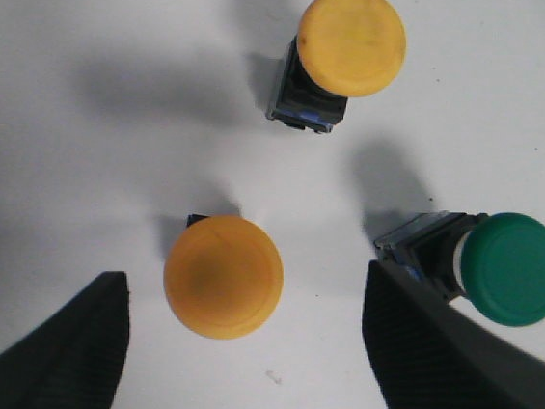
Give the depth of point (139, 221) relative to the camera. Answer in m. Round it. Its depth is about 0.23m.
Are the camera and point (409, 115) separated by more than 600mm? No
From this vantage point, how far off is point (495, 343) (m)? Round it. I'd say 0.08m.
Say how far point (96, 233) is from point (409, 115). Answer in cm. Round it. My estimate is 17cm.
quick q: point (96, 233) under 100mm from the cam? No
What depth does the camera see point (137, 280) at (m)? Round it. The camera is 0.23m from point (137, 280).
